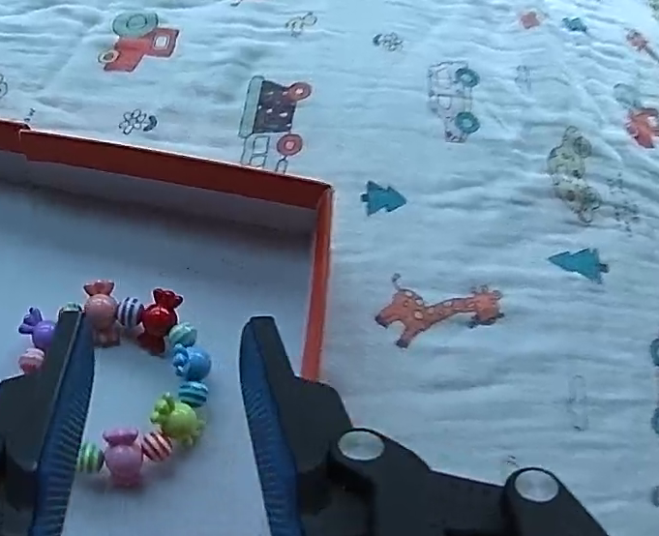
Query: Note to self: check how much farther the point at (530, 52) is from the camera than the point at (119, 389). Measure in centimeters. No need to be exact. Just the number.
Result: 12
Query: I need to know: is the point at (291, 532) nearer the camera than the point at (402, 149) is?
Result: yes
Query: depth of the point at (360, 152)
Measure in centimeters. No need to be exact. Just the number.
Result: 26
